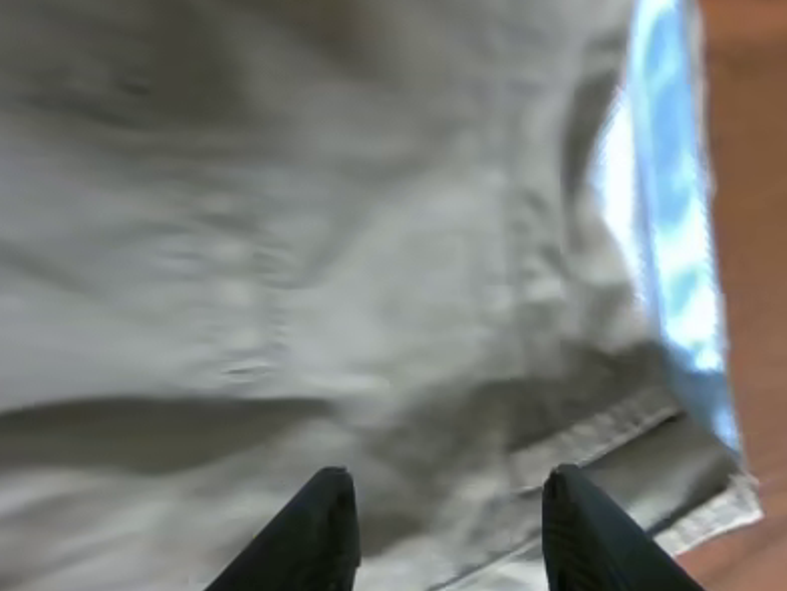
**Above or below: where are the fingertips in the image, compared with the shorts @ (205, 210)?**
In the image, the fingertips are below the shorts @ (205, 210).

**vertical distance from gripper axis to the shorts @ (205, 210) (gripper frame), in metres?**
0.011 m up.

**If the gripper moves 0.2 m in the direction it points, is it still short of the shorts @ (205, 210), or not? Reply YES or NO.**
NO.

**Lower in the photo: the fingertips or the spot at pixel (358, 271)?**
The fingertips are lower in the photo.

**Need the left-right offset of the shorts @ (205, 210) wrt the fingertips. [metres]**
That's 0.064 m left.

